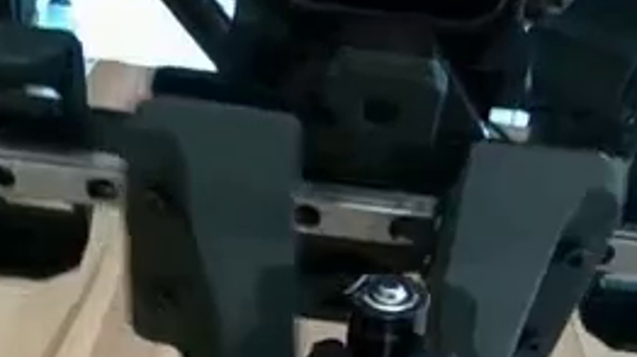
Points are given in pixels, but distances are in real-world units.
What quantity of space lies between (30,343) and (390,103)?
0.965 ft

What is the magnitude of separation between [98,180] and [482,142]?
0.072 m

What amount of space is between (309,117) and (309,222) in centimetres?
2.1

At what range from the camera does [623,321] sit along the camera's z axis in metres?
0.171

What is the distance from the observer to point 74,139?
0.490ft

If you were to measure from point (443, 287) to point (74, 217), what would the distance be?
0.083m

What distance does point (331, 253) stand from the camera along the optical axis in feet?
0.534

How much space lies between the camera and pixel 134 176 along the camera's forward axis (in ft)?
0.437

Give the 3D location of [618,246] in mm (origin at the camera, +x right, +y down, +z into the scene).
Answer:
(59, 14, 156)

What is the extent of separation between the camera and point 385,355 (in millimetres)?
99

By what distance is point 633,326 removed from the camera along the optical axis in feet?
0.560

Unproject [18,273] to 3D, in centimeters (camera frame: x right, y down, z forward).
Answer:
(-6.5, 2.0, 16.8)

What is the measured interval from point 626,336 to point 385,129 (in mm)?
73

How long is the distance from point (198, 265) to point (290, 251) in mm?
15

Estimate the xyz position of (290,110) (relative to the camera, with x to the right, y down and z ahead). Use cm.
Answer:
(-0.5, -1.2, 14.9)

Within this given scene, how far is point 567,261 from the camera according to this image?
0.474 ft

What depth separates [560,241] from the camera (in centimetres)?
14.3

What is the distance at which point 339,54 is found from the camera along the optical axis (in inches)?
5.79
